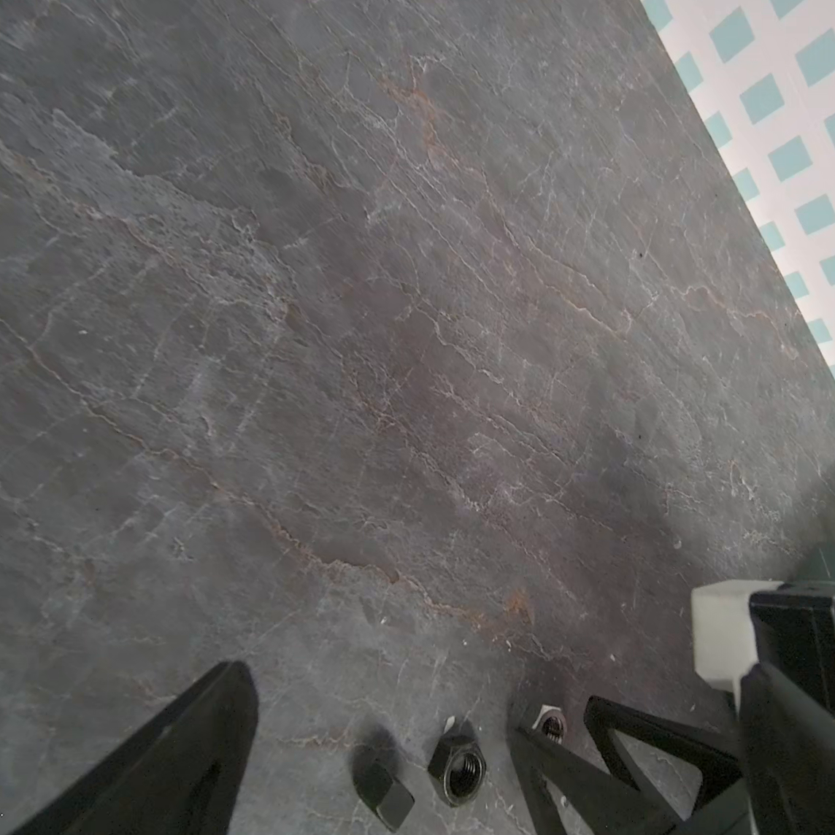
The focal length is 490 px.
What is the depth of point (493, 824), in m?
0.219
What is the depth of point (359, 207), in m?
0.236
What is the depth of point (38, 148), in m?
0.167
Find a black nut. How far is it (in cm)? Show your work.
Position in the image: (459, 765)
Endpoints: (432, 779), (481, 753)
Size in the image = √((481 − 432)² + (779 − 753)²) = 55 px
Physical size ≈ 2.2 cm
Depth = focal length × physical size ÷ size in the image = 490 × 2.2 ÷ 55 = 19.6 cm
